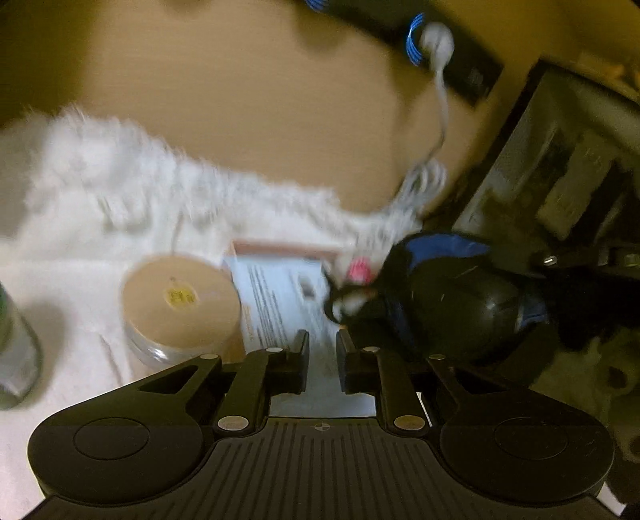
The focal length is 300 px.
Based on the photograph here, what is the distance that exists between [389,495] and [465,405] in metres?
0.03

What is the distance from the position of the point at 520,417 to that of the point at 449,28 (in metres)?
0.39

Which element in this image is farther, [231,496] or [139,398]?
[139,398]

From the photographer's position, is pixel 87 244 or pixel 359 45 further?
pixel 359 45

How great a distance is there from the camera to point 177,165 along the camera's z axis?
26.5 centimetres

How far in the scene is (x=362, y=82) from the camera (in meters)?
0.30

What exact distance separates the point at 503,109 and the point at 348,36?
28.9 centimetres

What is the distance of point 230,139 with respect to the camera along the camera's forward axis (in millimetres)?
298

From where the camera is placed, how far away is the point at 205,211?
29.3cm

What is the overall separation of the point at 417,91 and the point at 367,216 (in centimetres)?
18.6

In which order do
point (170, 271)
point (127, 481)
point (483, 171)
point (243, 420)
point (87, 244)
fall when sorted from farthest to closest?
1. point (483, 171)
2. point (87, 244)
3. point (170, 271)
4. point (243, 420)
5. point (127, 481)

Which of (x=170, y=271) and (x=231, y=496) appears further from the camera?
(x=170, y=271)

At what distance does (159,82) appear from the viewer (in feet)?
0.74

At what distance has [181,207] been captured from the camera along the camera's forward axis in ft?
0.90

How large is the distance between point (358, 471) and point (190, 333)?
0.413 feet

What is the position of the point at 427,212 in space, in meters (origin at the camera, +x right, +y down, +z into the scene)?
(0.156, -0.086, 0.435)

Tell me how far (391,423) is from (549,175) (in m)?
0.43

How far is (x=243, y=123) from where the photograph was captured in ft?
0.95

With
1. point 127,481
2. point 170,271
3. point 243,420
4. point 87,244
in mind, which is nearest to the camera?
point 127,481

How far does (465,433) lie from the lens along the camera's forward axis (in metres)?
0.05

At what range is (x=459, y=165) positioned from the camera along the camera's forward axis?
426 mm

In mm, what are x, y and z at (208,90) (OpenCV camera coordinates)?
(-118, -183, 253)

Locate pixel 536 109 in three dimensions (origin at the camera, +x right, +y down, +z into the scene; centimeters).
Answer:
(27.5, -20.7, 27.7)
